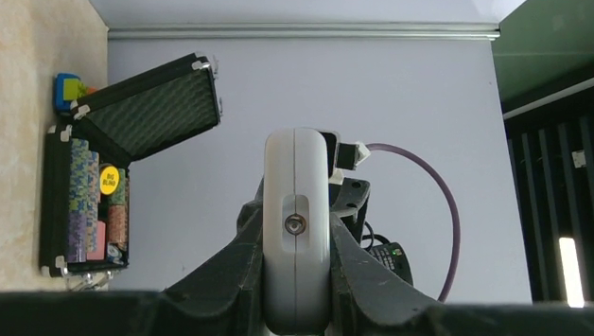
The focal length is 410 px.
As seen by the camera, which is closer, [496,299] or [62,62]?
[62,62]

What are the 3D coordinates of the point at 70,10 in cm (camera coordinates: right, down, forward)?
(-37.7, -26.1, 67.2)

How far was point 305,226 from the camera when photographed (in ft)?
0.33

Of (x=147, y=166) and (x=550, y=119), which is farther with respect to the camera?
(x=550, y=119)

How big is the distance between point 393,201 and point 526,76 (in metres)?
1.62

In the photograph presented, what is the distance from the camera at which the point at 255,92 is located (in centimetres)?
94.4

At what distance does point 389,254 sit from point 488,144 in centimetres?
74.4

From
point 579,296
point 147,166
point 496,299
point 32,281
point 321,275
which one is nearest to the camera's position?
point 321,275

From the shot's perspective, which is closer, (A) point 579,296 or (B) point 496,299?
(B) point 496,299

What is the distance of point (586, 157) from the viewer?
210.5 centimetres

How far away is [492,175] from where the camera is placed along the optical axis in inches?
39.02

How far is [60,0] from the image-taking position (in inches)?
24.75

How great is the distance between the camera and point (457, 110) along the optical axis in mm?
1007

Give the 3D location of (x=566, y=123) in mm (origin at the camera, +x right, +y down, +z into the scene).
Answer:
(1511, -250, 2277)

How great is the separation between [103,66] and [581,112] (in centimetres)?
230.5

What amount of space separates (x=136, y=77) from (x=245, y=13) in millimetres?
404

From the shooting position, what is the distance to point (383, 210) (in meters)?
0.94

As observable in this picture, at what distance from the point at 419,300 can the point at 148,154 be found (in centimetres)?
84.0

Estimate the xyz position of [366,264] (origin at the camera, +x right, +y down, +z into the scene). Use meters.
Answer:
(0.016, 0.023, 0.096)

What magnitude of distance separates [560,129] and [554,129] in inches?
3.12

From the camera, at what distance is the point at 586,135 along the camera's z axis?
209.2cm

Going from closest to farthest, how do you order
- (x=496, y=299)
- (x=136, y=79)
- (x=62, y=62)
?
(x=136, y=79)
(x=62, y=62)
(x=496, y=299)

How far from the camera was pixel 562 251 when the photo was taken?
2.30 metres
